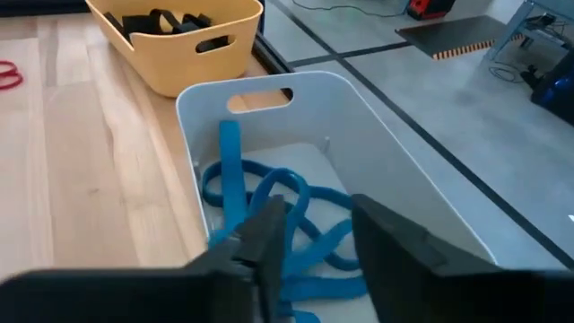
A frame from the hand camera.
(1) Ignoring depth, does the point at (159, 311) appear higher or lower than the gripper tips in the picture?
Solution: The point at (159, 311) is lower in the picture.
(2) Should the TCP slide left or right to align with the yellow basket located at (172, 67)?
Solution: I'm going with left.
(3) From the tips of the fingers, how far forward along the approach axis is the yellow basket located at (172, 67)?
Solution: Approx. 20.0 centimeters.
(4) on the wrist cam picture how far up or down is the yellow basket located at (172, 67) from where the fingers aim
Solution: 4.1 centimeters up in the wrist view.
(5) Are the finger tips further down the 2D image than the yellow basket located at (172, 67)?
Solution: Yes.
